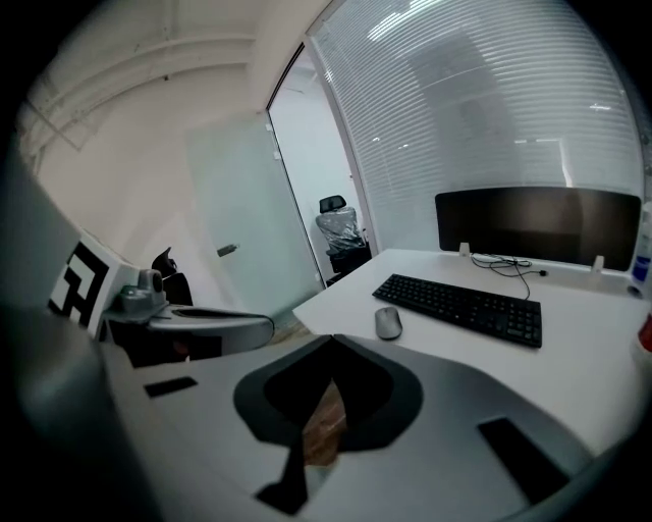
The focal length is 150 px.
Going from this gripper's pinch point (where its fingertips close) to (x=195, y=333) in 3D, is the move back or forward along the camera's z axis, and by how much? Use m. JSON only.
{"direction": "back", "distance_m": 0.024}

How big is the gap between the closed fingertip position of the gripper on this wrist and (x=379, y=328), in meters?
0.277

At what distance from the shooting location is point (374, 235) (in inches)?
34.72

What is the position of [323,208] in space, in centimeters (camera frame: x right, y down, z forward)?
(-7.0, -63.0, 181.8)

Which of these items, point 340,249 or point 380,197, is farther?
point 340,249

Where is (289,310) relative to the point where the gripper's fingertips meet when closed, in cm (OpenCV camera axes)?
(-45.3, 53.6, 161.6)

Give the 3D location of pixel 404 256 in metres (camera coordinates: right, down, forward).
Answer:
(0.357, -0.018, 0.683)

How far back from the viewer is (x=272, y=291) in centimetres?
160.7

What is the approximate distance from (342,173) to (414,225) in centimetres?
194.2

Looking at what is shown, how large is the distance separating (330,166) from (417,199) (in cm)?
184.3

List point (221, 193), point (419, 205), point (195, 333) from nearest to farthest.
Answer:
point (195, 333) → point (419, 205) → point (221, 193)

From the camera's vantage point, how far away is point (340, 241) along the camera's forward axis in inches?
71.30

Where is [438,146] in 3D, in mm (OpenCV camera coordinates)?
(422, -440, 438)

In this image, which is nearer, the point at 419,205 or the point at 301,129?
the point at 419,205

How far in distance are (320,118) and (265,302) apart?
8.797 ft

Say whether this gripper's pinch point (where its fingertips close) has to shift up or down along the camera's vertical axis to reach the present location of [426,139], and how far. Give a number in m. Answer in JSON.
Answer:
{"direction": "up", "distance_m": 0.537}

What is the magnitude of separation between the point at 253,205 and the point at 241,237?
0.332 meters

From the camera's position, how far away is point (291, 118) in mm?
1605

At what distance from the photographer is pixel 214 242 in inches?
50.16

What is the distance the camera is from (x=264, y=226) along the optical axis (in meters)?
1.474

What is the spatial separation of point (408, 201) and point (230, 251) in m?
1.520

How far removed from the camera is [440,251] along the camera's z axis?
60.2 centimetres

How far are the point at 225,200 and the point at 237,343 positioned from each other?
63.01 inches

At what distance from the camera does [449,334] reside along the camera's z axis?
0.840 ft

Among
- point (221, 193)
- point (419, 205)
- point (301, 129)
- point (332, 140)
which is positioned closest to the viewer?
point (419, 205)

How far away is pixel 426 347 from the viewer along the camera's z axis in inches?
10.08

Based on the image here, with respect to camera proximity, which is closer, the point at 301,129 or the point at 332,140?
the point at 301,129
